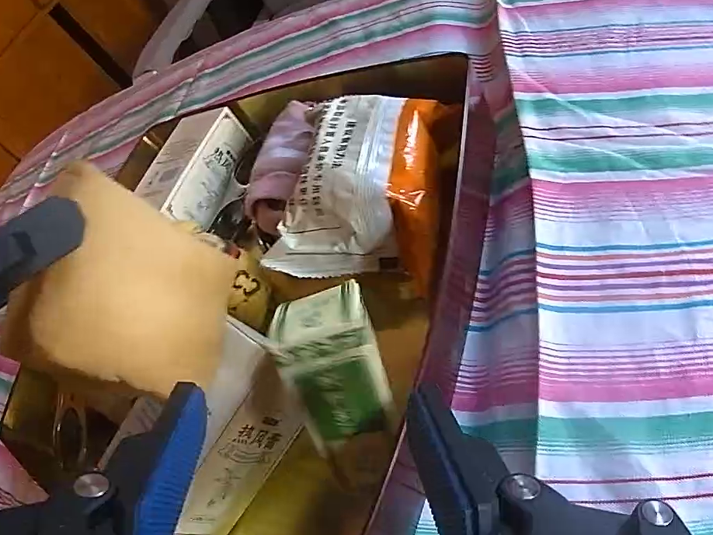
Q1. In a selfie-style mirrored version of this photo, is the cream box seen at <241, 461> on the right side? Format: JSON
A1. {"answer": "yes"}

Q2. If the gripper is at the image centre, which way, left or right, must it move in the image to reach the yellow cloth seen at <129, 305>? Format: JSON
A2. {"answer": "left"}

